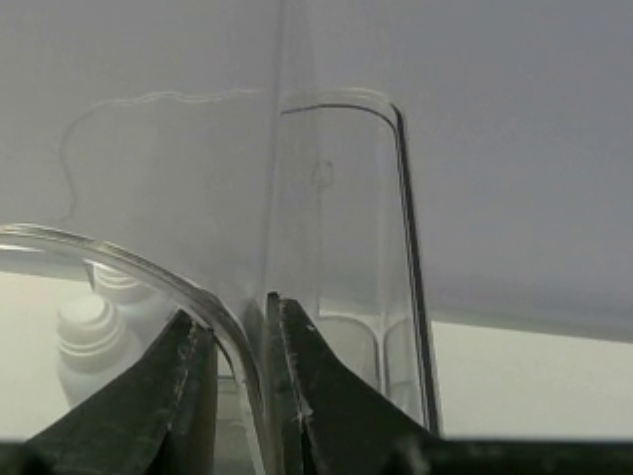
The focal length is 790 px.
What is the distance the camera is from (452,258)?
681 mm

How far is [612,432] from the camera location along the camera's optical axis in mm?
616

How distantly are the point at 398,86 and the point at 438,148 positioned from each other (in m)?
0.062

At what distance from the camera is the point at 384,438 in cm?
8.3

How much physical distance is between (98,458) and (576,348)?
65.0 centimetres

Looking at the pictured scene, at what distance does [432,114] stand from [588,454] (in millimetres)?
565

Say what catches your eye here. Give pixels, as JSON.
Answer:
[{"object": "clear plastic case", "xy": [106, 28]}]

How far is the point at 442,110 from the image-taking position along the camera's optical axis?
0.583 m

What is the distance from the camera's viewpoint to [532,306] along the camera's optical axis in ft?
2.293

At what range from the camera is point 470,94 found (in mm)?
570

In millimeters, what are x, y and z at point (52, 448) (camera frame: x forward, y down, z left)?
(76, 21, 26)

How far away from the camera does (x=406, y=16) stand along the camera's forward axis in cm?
53.6

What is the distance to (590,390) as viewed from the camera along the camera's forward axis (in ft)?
2.113

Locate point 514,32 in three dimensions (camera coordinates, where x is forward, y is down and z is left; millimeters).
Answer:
(533, -137, -131)
